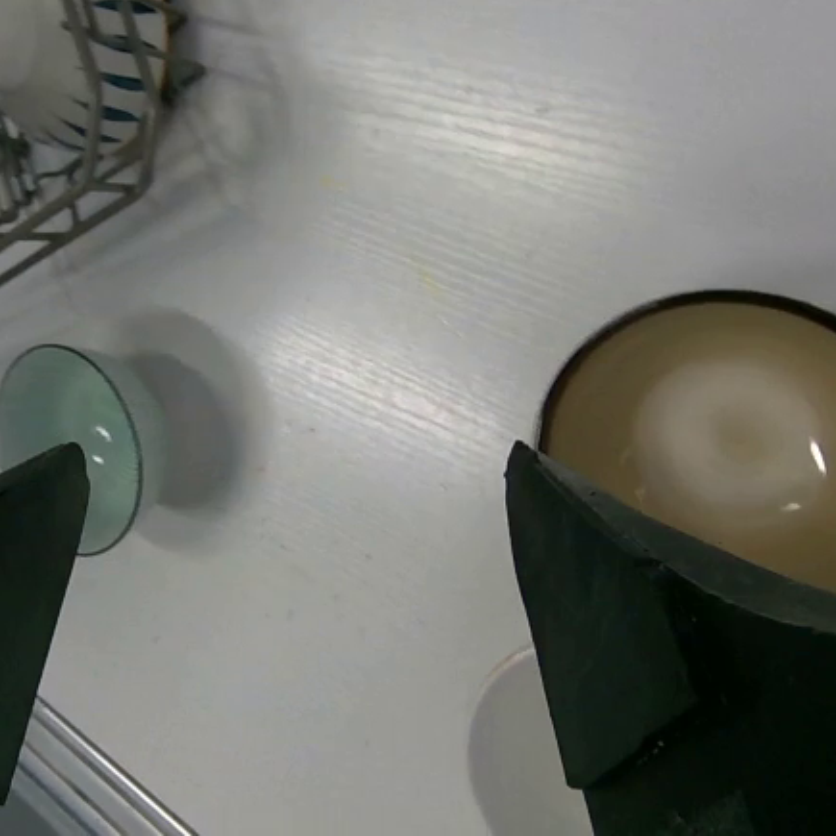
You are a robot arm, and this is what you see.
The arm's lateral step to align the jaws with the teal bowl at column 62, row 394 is 5.5 inches left.
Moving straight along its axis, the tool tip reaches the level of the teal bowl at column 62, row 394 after 7.0 inches.
